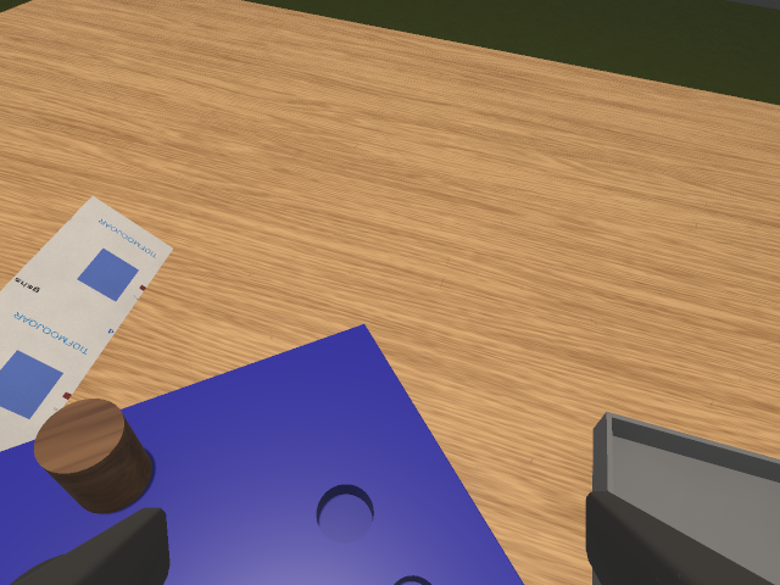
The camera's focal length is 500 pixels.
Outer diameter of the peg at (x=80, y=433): 26 mm
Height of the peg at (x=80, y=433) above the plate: 34 mm
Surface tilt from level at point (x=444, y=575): 0°
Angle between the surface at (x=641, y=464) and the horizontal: 0°
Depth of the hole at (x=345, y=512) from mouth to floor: 10 mm
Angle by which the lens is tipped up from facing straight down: 43°
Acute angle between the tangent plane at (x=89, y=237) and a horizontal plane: 38°
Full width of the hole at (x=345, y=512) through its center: 21 mm
